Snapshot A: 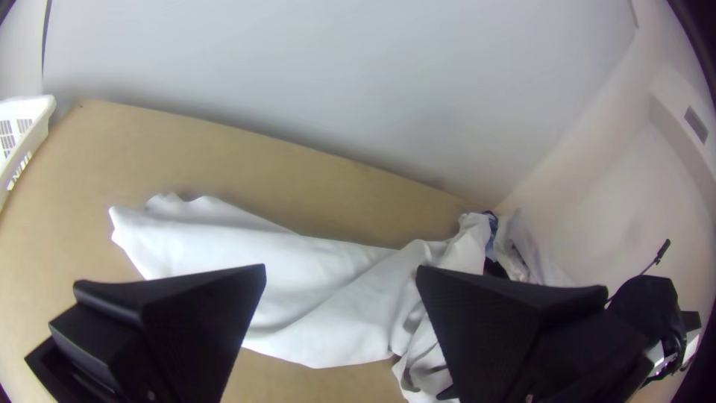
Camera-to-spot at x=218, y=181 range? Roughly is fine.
roughly 320mm
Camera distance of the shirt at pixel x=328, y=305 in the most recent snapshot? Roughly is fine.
roughly 223mm
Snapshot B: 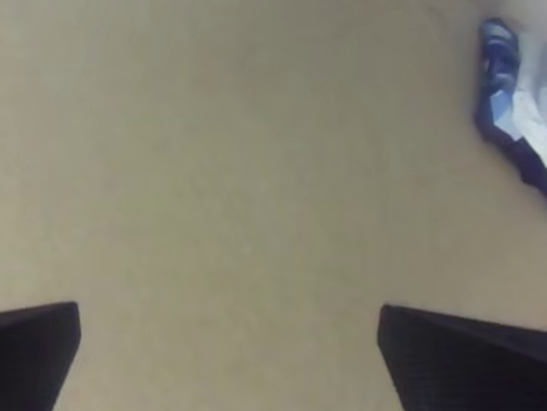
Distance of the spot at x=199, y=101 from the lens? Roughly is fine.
roughly 315mm
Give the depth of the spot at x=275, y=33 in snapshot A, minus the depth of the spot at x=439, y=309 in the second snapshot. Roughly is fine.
71mm
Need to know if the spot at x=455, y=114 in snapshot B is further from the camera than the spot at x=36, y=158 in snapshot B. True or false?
true
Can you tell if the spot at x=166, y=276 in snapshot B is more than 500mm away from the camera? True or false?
false
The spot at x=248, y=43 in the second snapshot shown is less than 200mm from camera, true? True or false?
false
